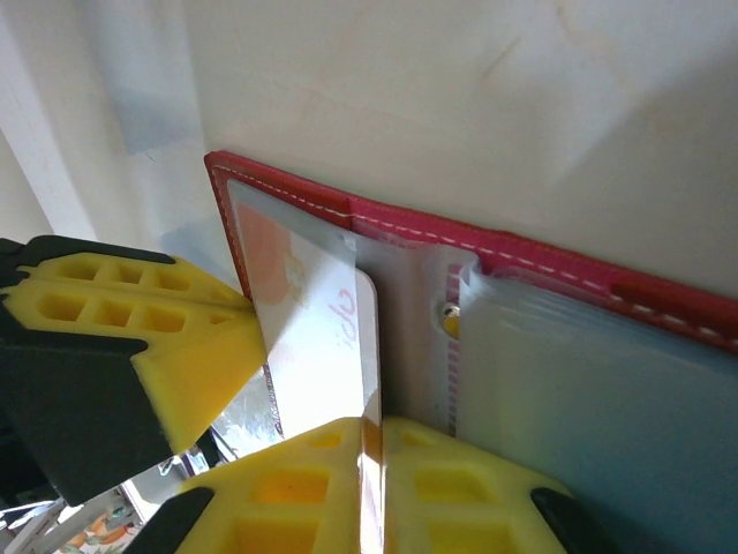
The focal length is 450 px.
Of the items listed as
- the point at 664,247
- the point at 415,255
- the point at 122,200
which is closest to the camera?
the point at 664,247

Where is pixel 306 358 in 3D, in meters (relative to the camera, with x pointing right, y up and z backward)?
(-0.015, -0.020, -0.112)

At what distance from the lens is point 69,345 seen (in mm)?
100

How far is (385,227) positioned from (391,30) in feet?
0.094

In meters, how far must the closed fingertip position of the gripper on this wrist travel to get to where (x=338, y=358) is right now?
0.018

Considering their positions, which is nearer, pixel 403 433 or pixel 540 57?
pixel 540 57

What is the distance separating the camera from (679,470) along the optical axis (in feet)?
0.176

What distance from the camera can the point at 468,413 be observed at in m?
0.074

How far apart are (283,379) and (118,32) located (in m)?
0.111

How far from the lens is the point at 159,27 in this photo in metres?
0.109

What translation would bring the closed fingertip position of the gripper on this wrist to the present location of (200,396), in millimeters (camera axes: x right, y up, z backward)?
(-45, 3, -24)

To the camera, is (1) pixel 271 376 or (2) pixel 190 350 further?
(1) pixel 271 376

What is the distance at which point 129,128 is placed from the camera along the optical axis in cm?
16.0

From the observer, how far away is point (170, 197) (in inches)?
6.25

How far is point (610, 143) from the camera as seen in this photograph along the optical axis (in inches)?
1.82

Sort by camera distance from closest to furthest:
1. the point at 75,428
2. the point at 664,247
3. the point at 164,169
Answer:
the point at 664,247
the point at 75,428
the point at 164,169

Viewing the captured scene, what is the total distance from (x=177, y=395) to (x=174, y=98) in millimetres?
77

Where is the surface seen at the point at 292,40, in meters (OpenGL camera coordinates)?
(-0.013, 0.040, -0.076)

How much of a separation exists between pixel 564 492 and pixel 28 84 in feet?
1.098

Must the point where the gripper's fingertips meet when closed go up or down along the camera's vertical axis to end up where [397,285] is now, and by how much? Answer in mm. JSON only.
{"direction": "up", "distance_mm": 32}

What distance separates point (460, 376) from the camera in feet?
0.237

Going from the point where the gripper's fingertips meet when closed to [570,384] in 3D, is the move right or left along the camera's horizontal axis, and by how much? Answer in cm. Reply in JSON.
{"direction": "right", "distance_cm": 2.5}

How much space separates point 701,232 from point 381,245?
44 mm

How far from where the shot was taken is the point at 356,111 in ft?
0.234

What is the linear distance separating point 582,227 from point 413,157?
0.026m

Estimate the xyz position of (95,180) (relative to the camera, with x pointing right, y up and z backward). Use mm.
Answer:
(-145, 52, -240)

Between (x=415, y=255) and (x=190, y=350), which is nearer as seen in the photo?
(x=415, y=255)
